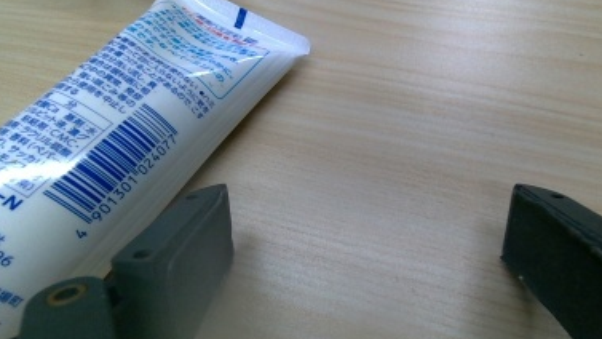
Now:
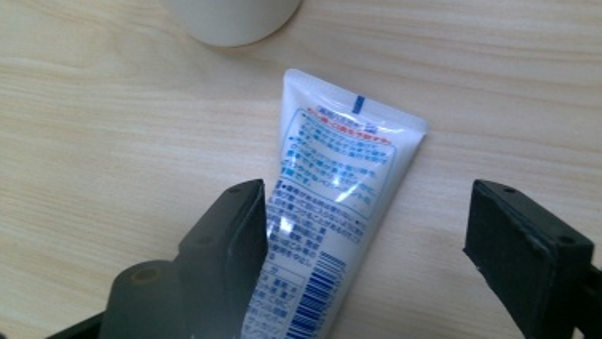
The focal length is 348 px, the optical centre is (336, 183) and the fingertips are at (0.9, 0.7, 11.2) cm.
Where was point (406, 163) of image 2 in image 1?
[280, 73]
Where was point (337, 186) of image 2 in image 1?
[188, 59]
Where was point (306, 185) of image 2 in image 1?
[148, 44]
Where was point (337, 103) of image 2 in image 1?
[219, 14]
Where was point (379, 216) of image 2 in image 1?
[239, 113]
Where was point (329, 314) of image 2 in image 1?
[140, 182]
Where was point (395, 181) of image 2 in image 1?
[263, 83]
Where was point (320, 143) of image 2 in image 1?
[184, 30]
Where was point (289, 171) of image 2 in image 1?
[131, 29]
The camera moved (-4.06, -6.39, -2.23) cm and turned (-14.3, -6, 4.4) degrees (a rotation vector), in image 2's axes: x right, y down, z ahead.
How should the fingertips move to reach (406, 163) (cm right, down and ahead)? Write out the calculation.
Match in image 1: (280, 73)
Lens distortion: small
Without the rotation = (280, 73) rotated by (14.3, 6, -4.4) degrees = (300, -27)
Parallax in y = -27 - 163 = -190 px
Pixels from centre = -27 - 183 = -210 px
Depth = (focal length * move down - pixels from centre * move ahead) / parallax = (348 * (-6.39) - (-210) * (-2.23)) / (-190) = (-2223.72 - 468.3) / (-190) = -2692.02 / (-190) = 14.2 cm
Right of the camera = (x - centre x) * depth / focal length = (406 - 336) * 14.2 / 348 = 2.9 cm
Down from the camera = (y - centre y) * depth / focal length = (163 - 183) * 14.2 / 348 = -0.8 cm
Offset = (right, down, depth) - fingertips = (2.9, -0.8, 14.2) - (0.9, 0.7, 11.2) = (2.0, -1.5, 3.0) cm
Between the fingers? no
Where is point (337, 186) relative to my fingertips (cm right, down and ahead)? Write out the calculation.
Match in image 1: (188, 59)
Lens distortion: small
Without the rotation = (188, 59) rotated by (14.3, 6, -4.4) degrees = (201, -31)
Parallax in y = -31 - 186 = -217 px
Pixels from centre = -31 - 183 = -214 px
Depth = (focal length * move down - pixels from centre * move ahead) / parallax = (348 * (-6.39) - (-214) * (-2.23)) / (-217) = (-2223.72 - 477.22) / (-217) = -2700.94 / (-217) = 12.4 cm
Right of the camera = (x - centre x) * depth / focal length = (337 - 336) * 12.4 / 348 = 0.0 cm
Down from the camera = (y - centre y) * depth / focal length = (186 - 183) * 12.4 / 348 = 0.1 cm
Offset = (right, down, depth) - fingertips = (0.0, 0.1, 12.4) - (0.9, 0.7, 11.2) = (-0.9, -0.6, 1.2) cm
Between the fingers? maybe
